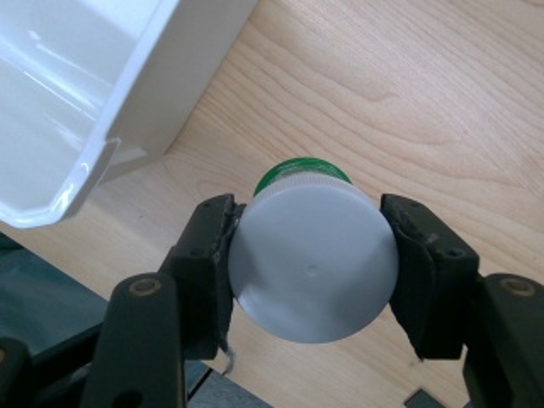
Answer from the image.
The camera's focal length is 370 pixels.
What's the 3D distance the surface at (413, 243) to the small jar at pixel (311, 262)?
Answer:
Best guess: 0.9 inches.
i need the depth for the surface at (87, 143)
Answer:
Its depth is about 5.5 inches.
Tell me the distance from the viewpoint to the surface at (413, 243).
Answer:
Close to 3.1 inches.
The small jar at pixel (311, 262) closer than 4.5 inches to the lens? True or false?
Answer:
True
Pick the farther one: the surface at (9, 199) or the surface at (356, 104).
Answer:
I think the surface at (356, 104).
